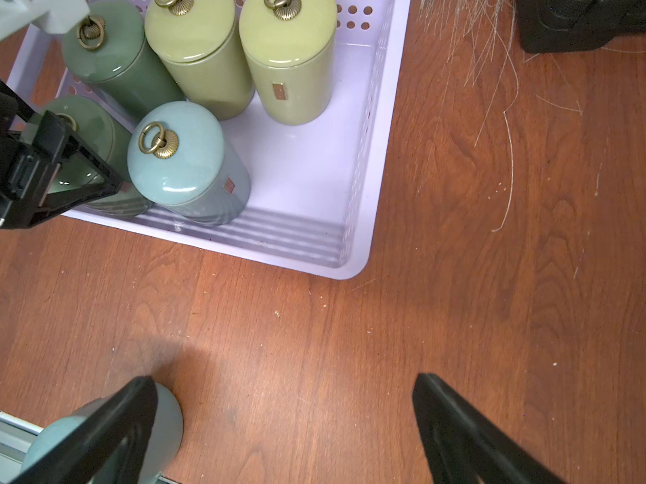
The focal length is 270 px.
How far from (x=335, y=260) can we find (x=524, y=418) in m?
0.19

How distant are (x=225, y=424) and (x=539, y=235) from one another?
0.33m

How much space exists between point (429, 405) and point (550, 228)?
0.25m

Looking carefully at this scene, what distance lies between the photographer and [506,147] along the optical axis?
0.28 m

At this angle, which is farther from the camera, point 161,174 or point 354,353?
point 354,353

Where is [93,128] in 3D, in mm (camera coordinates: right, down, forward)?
(-177, -82, 188)

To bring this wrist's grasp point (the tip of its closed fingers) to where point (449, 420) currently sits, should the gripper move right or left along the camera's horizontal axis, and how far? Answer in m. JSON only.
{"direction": "right", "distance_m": 0.048}

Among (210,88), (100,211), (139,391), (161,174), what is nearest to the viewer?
(139,391)

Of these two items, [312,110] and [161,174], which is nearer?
[161,174]

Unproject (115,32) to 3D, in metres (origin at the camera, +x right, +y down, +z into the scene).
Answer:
(-0.174, -0.164, 0.204)

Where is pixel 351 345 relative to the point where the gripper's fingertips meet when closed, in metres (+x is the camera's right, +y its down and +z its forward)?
(0.036, 0.038, 0.161)

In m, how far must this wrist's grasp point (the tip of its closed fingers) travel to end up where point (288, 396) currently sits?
0.17

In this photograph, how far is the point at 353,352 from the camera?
0.835ft

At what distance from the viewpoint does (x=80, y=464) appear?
57 mm

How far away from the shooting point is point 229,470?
0.24 metres

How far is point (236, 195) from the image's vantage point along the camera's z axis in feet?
0.79

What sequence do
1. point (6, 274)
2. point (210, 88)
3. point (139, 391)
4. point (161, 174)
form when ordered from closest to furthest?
point (139, 391) → point (161, 174) → point (210, 88) → point (6, 274)

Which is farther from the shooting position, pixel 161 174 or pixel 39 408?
pixel 39 408

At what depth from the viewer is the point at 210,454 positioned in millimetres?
240

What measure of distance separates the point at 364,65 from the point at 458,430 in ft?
1.02

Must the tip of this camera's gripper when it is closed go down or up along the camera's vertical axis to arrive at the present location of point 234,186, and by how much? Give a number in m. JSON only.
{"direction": "up", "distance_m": 0.095}

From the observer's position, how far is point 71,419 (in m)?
0.17

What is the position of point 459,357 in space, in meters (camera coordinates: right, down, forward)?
(0.116, 0.094, 0.255)

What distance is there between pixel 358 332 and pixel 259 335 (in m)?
0.09

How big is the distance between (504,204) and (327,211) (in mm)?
163

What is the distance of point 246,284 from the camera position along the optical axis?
264 millimetres

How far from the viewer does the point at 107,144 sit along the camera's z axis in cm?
18.8
